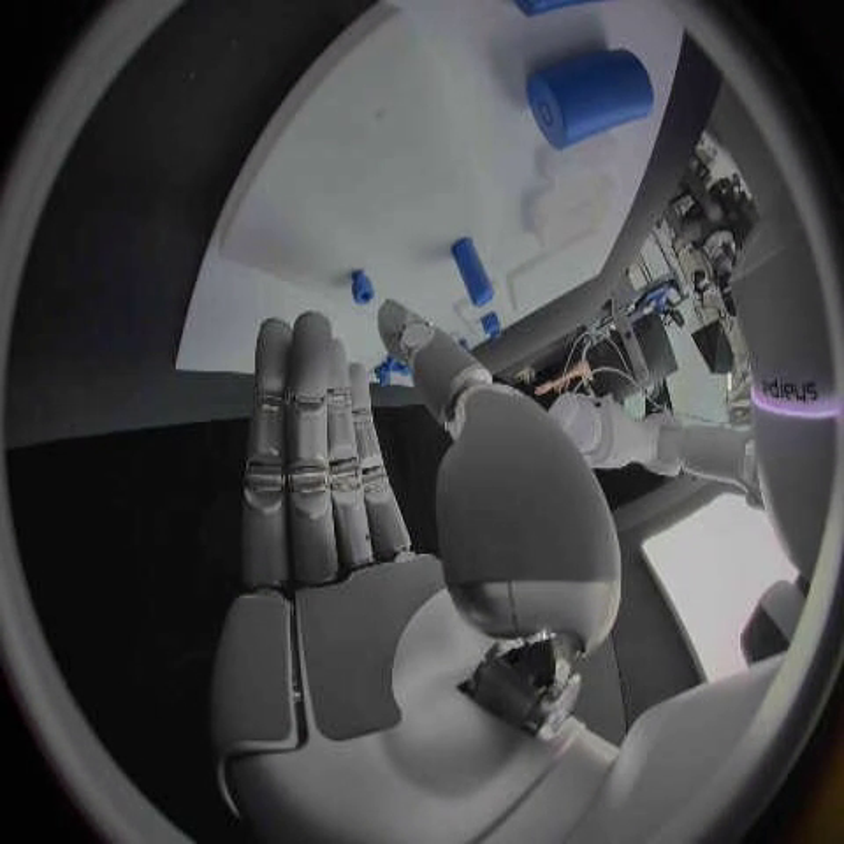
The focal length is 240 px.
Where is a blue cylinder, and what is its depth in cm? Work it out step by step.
Pixel: (475, 280)
Opposite edges: (460, 239), (485, 303)
Span in the image = sqrt((485 - 460)**2 + (303 - 239)**2) = 69 px
Real span ~ 4.0 cm
Depth = focal length * real span / span in the image = 240 * 4.0 / 69 = 13.9 cm
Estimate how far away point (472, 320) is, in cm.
28.8
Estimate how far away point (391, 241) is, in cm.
12.7
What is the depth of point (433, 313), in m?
0.237
